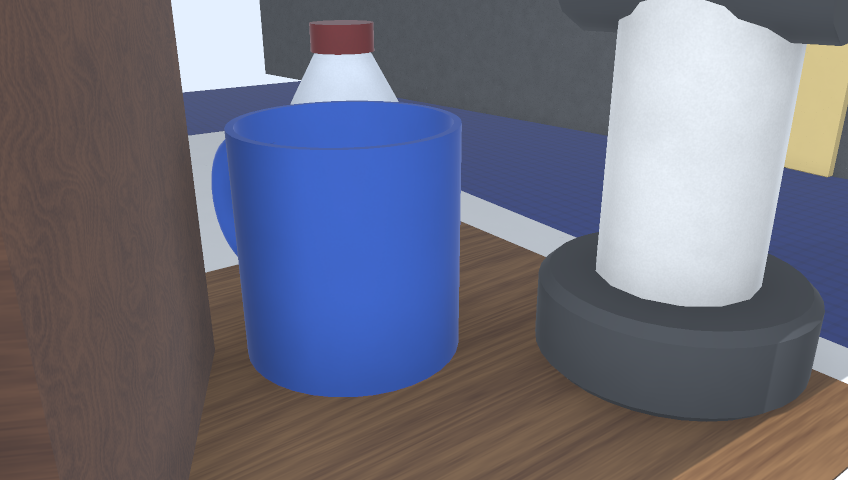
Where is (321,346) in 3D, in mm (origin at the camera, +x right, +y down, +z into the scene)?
(-36, 38, 251)

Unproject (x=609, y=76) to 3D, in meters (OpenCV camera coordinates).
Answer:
(0.869, -0.766, 3.318)

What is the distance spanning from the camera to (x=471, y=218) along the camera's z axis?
1.451ft

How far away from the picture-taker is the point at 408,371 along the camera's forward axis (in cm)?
26.2

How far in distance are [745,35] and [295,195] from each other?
148mm

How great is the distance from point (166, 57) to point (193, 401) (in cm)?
11.2

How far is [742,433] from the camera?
23.7cm

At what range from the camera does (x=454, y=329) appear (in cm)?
28.2

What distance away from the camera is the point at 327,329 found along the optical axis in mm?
248

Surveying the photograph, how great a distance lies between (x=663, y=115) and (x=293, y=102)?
0.579ft

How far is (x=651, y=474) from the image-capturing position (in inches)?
8.60

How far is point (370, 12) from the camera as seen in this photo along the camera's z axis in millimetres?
4374

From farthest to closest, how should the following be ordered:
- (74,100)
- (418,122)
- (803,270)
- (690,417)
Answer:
(803,270), (418,122), (690,417), (74,100)

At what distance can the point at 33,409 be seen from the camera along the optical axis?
0.108 meters

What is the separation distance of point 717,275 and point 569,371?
0.062m

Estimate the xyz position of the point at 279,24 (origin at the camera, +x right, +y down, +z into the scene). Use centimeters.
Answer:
(-103.8, -154.8, 508.9)

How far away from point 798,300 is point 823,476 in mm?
63

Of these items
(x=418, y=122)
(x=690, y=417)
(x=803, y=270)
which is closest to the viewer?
(x=690, y=417)

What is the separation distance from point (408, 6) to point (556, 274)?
161.25 inches

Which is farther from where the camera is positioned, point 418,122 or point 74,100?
point 418,122

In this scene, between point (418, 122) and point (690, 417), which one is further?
point (418, 122)

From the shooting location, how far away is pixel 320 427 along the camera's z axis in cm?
24.1
